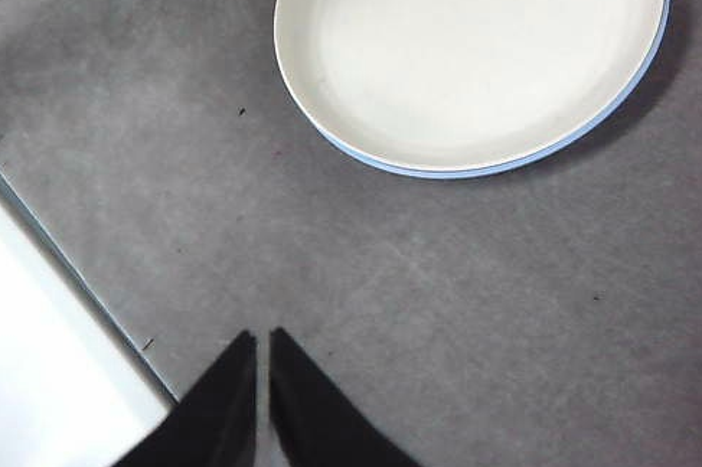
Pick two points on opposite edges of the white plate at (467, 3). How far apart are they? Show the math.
Physical size ≈ 20.5 cm
Edge pixels: (274, 15), (666, 15)
Size in the image = 666 - 274 = 392 px
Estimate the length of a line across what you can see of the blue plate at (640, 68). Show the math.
Physical size ≈ 20.5 cm
Edge pixels: (274, 15), (666, 15)
Size in the image = 666 - 274 = 392 px
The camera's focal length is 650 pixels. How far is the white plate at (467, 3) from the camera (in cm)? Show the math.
Distance from the camera = focal length * physical size / size in the image = 650 * 20.5 / 392 = 34.0 cm
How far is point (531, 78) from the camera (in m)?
0.345
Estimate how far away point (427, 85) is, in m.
0.368
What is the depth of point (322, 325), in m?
0.352
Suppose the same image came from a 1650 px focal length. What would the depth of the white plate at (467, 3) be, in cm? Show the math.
Distance from the camera = focal length * physical size / size in the image = 1650 * 20.5 / 392 = 86.3 cm
